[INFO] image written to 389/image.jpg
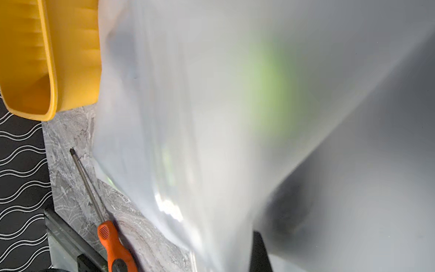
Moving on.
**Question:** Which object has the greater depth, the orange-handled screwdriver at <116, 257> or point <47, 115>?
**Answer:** The orange-handled screwdriver at <116, 257>.

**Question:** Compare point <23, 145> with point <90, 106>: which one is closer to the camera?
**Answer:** Point <90, 106>.

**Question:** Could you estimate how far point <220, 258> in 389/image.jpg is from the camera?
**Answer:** Approx. 0.110 m.

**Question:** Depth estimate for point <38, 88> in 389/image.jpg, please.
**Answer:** Approx. 0.436 m.

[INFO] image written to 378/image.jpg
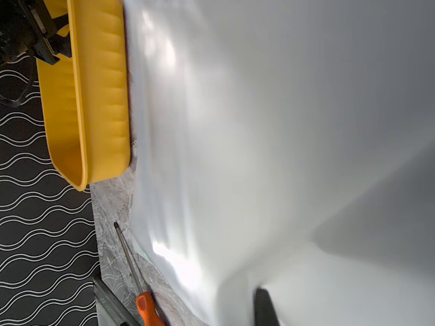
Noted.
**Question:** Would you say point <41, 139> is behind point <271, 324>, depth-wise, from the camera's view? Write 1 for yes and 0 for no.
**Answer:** 1

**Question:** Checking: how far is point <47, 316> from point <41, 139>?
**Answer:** Approx. 0.389 m.

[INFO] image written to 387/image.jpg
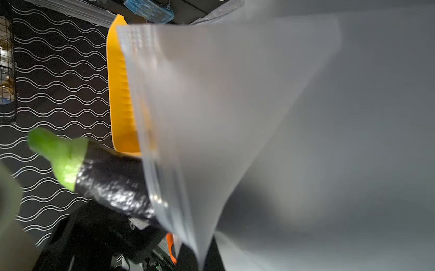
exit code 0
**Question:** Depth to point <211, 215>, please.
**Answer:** Approx. 0.106 m.

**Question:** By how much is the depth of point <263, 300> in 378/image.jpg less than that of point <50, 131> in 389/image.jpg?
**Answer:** 0.474 m.

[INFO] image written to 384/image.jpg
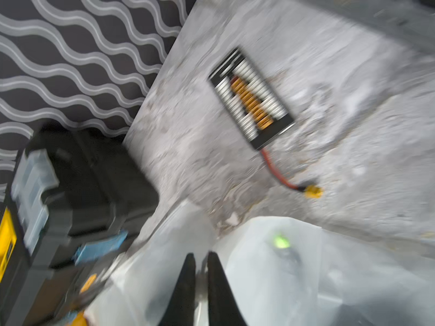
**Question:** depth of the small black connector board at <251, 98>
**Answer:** Approx. 0.279 m.

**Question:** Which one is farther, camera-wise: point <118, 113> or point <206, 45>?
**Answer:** Point <118, 113>.

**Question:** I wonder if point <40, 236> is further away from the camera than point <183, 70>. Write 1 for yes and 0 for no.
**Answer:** 0

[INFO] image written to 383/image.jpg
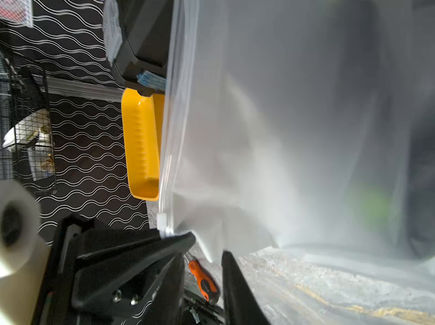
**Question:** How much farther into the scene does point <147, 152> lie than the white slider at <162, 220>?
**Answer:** Approx. 0.540 m.

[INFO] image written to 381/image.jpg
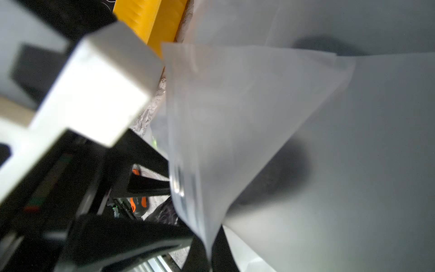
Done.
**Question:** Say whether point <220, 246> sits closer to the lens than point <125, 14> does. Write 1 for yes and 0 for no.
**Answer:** 1

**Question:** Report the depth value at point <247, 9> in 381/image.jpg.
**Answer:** Approx. 0.271 m.

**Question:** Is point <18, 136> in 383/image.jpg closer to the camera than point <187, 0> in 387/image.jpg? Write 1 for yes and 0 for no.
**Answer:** 0

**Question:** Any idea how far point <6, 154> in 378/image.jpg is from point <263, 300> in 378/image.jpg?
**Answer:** Approx. 0.696 m.

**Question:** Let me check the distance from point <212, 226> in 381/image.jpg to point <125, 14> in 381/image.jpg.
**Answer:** Approx. 0.603 m.

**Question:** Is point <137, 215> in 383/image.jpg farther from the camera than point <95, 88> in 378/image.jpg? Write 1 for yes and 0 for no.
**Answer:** 1

